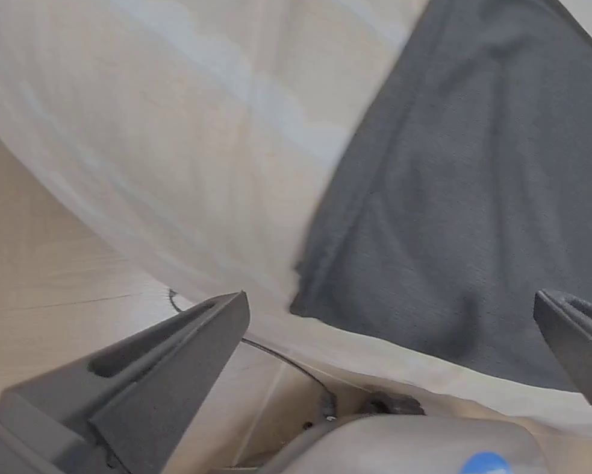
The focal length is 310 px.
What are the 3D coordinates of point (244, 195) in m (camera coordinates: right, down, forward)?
(-0.019, -0.014, 0.116)

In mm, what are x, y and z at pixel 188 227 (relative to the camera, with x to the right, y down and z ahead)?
(-46, -3, 138)

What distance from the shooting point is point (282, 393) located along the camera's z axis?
0.521 meters

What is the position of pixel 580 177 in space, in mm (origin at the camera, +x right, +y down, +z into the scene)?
(187, -29, 149)

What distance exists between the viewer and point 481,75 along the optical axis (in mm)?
135

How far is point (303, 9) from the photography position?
115 millimetres

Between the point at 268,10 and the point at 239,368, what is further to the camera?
the point at 239,368

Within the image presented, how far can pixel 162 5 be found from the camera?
0.328 feet

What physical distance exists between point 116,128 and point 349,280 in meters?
0.106

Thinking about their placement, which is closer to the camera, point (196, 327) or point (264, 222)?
point (196, 327)

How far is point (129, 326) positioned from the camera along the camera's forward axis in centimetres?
45.4

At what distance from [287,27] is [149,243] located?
14.6 cm

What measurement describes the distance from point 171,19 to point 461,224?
0.141 metres

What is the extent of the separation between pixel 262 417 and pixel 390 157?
51.5 cm

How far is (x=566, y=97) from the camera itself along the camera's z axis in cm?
16.6

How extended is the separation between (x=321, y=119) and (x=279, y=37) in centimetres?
3.9

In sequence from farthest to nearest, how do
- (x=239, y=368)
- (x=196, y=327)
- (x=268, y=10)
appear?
(x=239, y=368)
(x=268, y=10)
(x=196, y=327)

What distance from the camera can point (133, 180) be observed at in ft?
0.432

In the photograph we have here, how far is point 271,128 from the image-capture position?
109 mm

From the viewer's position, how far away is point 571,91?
6.81 inches

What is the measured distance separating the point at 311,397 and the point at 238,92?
1.737 ft

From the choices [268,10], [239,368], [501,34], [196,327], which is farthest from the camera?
[239,368]
